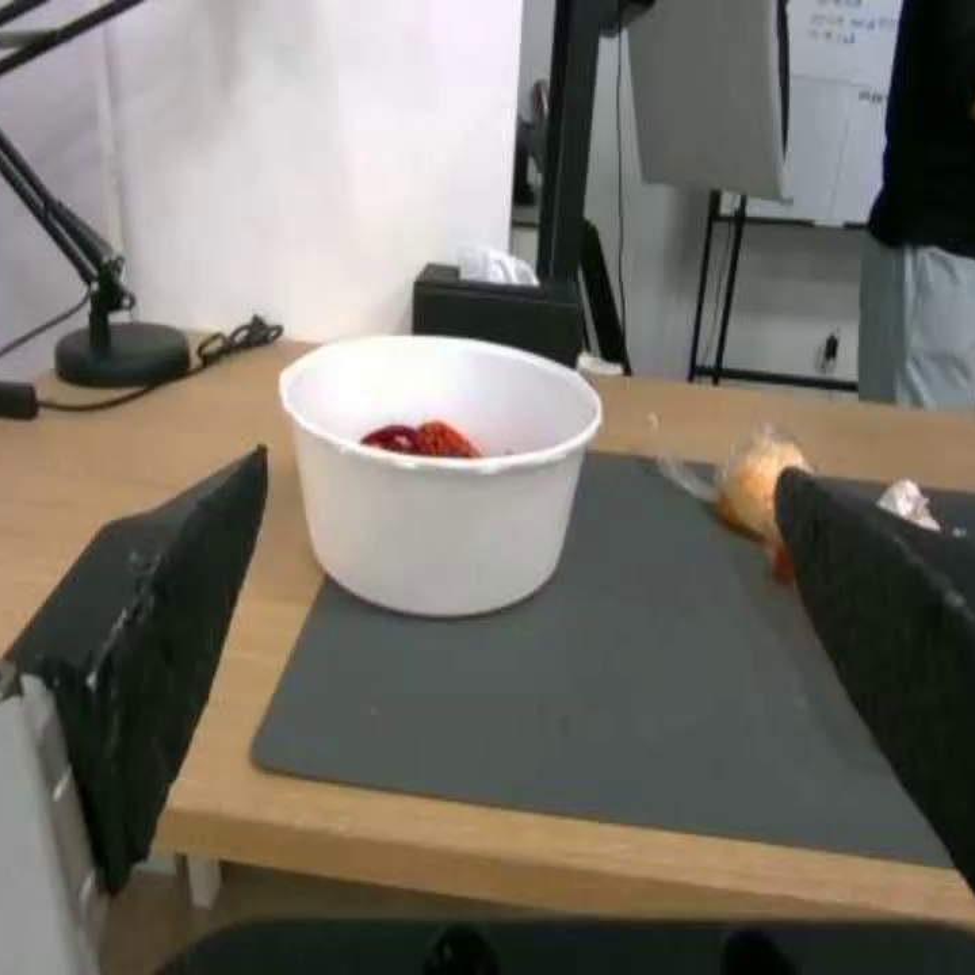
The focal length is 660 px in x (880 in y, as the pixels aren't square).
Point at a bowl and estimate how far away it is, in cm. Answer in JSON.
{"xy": [443, 475], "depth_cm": 38.1}
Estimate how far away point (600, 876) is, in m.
0.30
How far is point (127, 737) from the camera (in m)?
0.08
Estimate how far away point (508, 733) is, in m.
0.35
